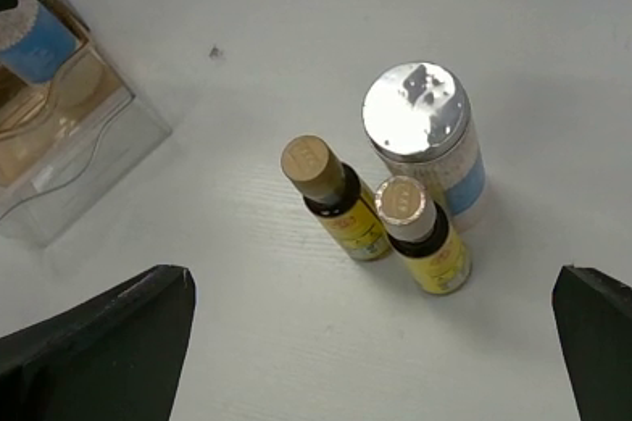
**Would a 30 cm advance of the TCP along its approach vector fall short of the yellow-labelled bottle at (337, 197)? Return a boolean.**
False

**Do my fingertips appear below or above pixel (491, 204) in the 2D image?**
Below

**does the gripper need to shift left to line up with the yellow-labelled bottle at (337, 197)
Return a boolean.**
True

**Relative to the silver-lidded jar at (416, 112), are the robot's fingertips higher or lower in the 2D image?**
Lower

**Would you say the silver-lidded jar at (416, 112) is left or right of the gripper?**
right

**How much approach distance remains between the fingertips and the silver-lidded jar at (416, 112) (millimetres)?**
171

